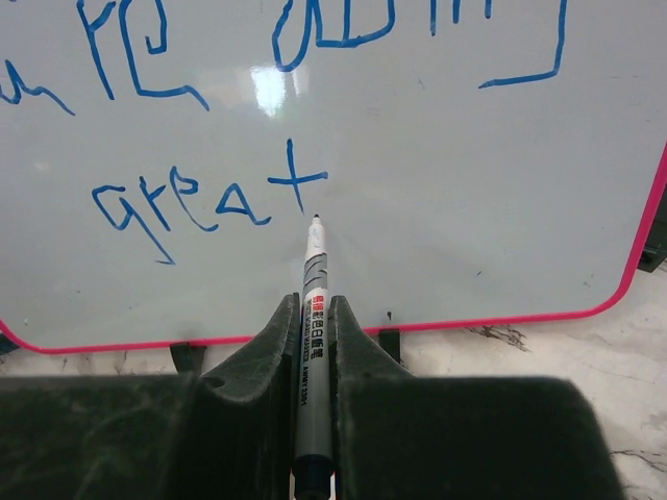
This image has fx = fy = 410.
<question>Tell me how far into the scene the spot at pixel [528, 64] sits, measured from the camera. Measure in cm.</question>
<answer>Looks like 17.0 centimeters.</answer>
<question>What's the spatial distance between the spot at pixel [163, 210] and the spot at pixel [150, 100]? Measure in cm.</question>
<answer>Roughly 6.1 centimeters.</answer>
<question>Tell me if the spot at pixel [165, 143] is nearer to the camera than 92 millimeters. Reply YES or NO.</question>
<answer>NO.</answer>
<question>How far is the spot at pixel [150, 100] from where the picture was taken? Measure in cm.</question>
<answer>19.2 centimeters or so.</answer>
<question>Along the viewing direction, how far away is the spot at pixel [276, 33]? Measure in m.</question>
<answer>That's 0.172 meters.</answer>
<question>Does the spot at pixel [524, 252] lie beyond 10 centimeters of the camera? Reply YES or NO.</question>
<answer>YES.</answer>
